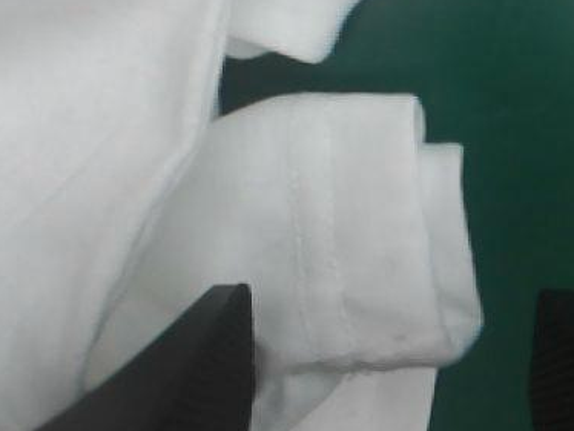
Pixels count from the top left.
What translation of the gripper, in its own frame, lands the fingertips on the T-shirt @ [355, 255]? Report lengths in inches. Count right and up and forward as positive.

(-0.2, 0.3, 0.5)

